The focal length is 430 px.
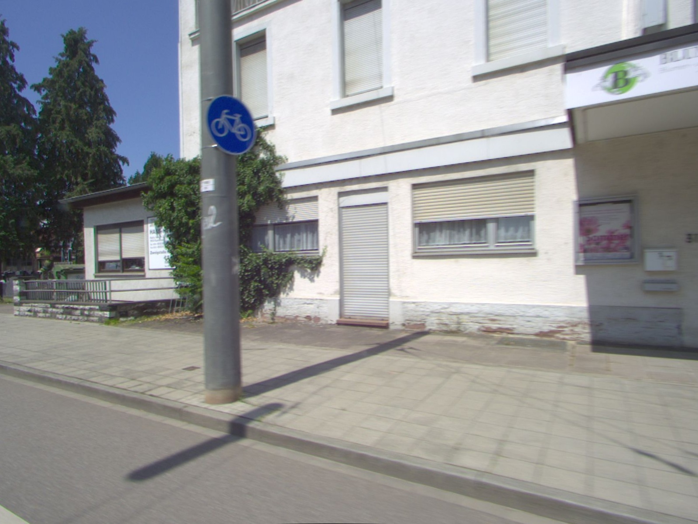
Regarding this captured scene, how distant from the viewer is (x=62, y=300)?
1169 cm

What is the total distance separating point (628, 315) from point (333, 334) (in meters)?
4.80

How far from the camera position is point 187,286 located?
1117cm

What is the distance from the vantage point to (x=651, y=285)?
21.4 feet

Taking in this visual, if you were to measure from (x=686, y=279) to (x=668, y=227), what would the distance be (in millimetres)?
758

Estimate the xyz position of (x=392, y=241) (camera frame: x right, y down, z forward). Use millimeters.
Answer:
(864, -385, 8611)

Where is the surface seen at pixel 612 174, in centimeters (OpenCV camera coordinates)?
(405, -128, 683)

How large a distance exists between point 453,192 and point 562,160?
71.0 inches

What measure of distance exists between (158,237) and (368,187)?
681 cm

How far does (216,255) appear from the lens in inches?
174

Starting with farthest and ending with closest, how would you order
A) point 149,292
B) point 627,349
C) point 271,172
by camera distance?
point 149,292 > point 271,172 > point 627,349

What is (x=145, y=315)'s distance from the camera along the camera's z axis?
35.2 feet

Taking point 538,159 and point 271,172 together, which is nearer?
point 538,159

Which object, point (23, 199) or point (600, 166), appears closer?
point (600, 166)

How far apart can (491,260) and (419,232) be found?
1452 mm

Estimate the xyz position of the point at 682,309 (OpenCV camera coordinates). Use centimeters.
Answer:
(480, 67, 640)

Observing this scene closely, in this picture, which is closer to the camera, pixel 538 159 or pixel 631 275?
pixel 631 275

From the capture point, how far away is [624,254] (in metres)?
6.75

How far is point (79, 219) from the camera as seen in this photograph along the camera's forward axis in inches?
1043

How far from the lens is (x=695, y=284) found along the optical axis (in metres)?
6.35

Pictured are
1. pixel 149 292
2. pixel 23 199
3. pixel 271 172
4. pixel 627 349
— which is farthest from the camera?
pixel 23 199

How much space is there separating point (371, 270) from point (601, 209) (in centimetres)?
412

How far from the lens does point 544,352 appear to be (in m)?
6.40
